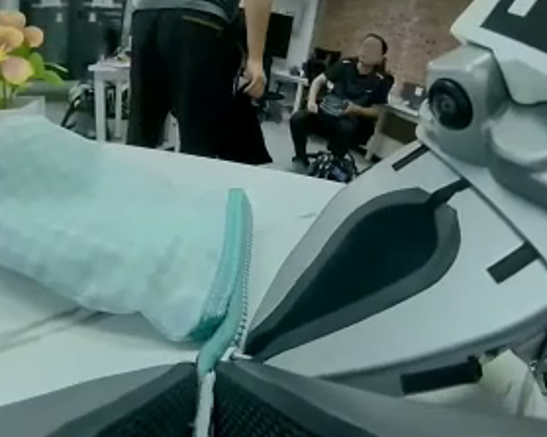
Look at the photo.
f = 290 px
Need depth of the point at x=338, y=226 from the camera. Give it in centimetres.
~12.5 cm
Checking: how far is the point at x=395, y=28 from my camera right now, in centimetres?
~324.4 cm
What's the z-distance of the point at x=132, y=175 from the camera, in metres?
~0.194 m
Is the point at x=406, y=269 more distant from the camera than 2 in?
Yes
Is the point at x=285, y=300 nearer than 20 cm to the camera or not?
Yes
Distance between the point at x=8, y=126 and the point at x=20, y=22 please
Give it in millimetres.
~148 mm
